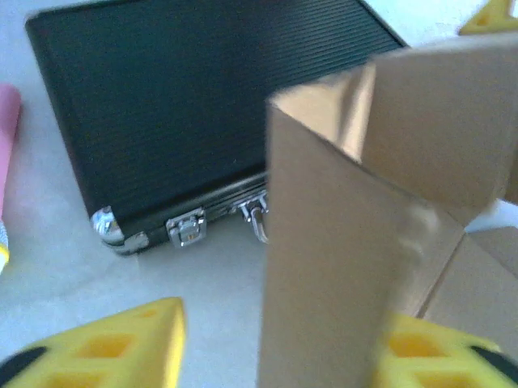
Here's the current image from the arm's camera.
Prompt: If the camera swivels sideways, in which direction, left or right, is the pink microphone at 14,101 lost before it is ever centred?
Response: right

Prompt: If you had to point to where the brown cardboard paper box at 413,132 is, would you point right or left of centre?
Response: right

Prompt: Which vertical line of a 3x3 composition grid lies closer to the brown cardboard paper box at 413,132: right or left?
Response: right

